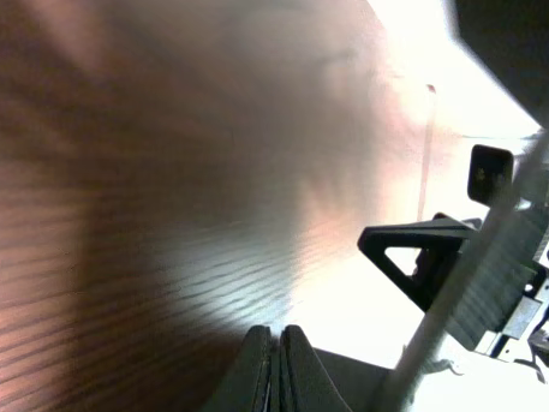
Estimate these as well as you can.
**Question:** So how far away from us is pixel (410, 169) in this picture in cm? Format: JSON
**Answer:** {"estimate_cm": 76.0}

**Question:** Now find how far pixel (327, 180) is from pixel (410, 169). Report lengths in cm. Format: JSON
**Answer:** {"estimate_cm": 46.0}

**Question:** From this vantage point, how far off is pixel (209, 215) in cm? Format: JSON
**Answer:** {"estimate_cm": 20.6}

